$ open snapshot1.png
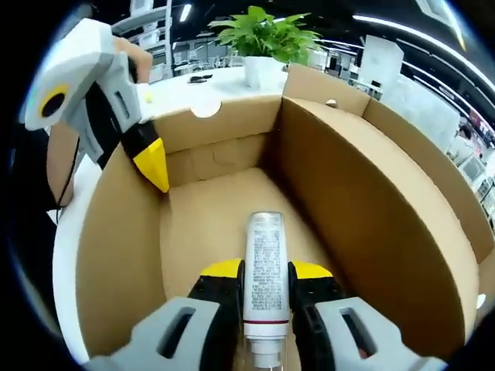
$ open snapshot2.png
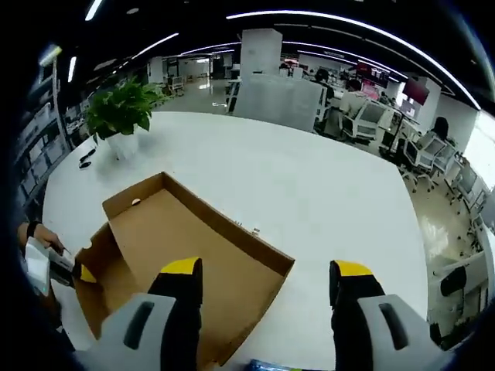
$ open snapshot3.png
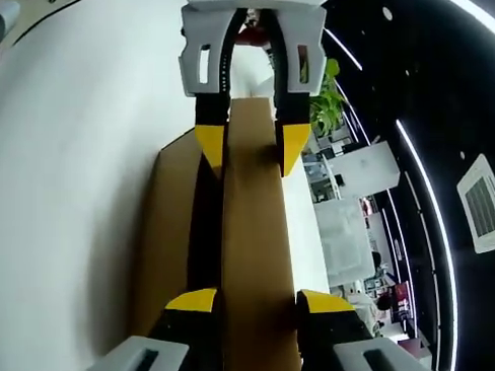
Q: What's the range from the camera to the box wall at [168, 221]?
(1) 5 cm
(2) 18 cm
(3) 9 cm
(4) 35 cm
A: 2
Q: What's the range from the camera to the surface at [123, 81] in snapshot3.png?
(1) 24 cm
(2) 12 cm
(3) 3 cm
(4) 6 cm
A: 1
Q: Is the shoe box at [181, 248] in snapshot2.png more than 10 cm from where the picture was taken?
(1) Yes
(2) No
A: 1
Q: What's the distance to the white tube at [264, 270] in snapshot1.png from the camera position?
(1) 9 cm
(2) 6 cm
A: 1
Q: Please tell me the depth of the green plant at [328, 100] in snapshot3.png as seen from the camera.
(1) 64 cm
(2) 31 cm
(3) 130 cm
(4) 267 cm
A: 1
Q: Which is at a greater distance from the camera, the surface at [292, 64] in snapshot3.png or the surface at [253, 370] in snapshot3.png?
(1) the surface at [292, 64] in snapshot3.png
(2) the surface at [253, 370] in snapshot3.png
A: 1
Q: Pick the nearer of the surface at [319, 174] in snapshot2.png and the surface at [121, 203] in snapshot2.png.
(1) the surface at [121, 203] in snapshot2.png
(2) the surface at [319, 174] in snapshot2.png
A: 1
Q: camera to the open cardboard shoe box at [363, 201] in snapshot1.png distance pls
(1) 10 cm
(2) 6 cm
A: 1
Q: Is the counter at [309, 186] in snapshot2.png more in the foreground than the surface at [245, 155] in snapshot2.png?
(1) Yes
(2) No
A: 1
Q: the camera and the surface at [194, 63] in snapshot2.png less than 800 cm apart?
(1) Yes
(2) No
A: 1
